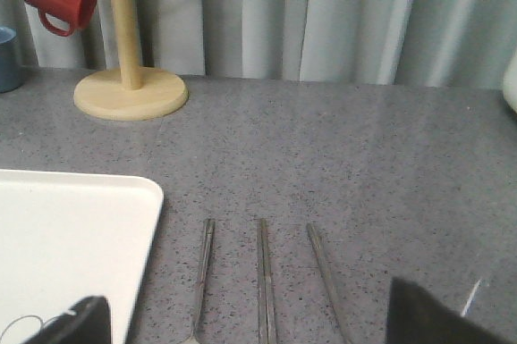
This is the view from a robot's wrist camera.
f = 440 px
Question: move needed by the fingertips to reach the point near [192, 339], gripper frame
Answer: 3.9 centimetres to the left, 12.2 centimetres down, 15.3 centimetres forward

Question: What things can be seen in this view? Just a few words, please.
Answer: Red mug, wooden stand, blue cup, white tray, thin metallic handles, grey countertop, curtain-like backdrop, dark gripper tips.

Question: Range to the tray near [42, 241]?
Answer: 37.5 centimetres

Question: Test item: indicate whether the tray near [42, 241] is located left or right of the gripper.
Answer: left

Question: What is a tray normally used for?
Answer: It is normally used for holding or carrying things such as food, dishes or small items.

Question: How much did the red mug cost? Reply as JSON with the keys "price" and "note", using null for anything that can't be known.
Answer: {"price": null, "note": "The photo doesn't show what the mug cost."}

